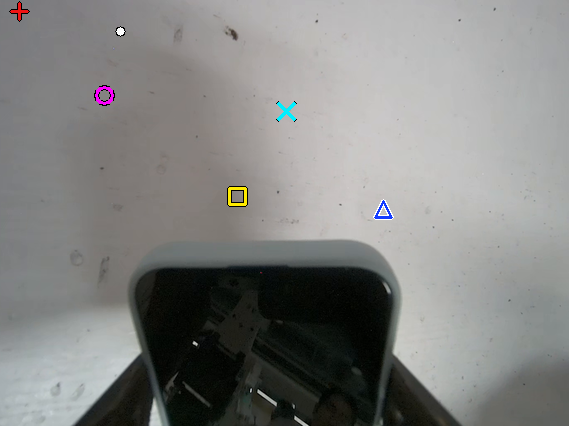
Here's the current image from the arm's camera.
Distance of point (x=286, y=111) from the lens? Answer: About 13.8 centimeters.
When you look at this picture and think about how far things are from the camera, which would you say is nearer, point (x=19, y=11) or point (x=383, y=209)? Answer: Point (x=19, y=11).
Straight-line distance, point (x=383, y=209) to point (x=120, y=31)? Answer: About 15.6 centimeters.
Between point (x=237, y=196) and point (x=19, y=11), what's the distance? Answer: About 9.8 centimeters.
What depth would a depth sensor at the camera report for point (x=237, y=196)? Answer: About 13.0 centimeters.
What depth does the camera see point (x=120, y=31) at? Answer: About 10.1 centimeters.
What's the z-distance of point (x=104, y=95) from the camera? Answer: About 10.0 centimeters.
